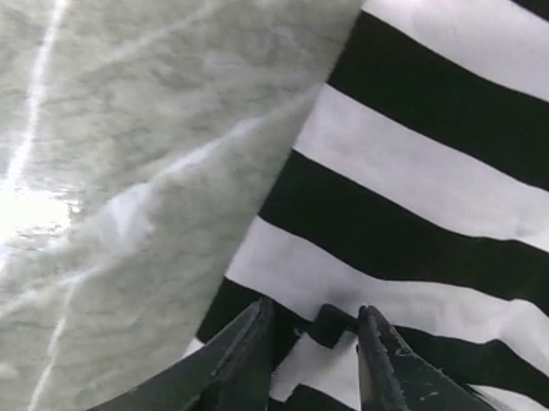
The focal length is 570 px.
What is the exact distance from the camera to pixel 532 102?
0.448 ft

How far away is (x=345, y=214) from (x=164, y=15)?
65mm

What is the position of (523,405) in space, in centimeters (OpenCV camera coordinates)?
(8.4, 6.8, 17.9)

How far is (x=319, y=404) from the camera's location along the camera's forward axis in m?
0.161

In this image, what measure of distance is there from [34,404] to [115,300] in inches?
1.53

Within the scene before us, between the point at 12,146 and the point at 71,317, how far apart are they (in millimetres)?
47

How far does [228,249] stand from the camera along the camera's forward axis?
158 mm

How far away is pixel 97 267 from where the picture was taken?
15.3 centimetres

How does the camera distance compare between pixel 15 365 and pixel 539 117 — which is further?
pixel 15 365

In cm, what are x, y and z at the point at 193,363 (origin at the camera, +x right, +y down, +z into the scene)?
(-1.4, 2.8, 10.0)

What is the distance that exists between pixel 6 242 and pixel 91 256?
20mm

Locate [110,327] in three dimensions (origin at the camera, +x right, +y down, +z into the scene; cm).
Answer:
(-4.5, 3.4, 15.9)

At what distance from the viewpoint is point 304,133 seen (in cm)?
15.1

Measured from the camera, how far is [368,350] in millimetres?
107

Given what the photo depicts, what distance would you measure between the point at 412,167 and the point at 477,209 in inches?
0.82

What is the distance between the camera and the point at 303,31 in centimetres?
14.4

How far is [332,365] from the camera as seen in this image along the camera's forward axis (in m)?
0.159

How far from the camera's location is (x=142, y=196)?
0.492 feet

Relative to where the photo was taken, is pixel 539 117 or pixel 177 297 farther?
pixel 177 297

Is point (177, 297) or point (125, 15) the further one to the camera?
point (177, 297)
